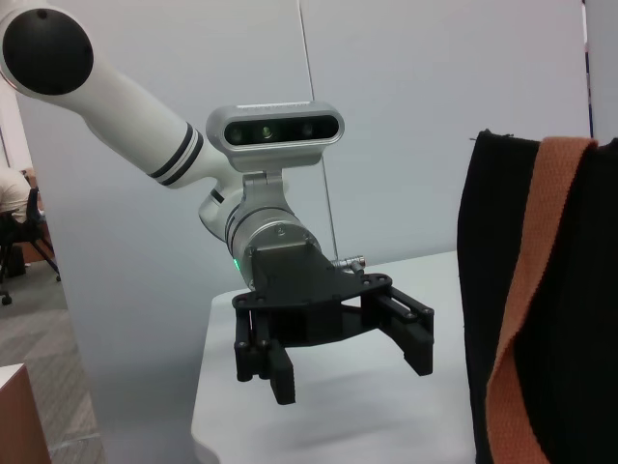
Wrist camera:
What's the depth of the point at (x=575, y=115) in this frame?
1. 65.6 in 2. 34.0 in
2
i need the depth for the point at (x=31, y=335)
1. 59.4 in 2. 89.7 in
2
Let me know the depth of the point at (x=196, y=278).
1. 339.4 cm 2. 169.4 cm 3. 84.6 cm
3
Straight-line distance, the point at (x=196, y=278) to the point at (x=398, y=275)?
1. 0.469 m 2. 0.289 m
2
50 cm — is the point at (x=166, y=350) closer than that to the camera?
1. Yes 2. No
2
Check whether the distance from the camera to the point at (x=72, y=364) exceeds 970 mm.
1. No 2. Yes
2
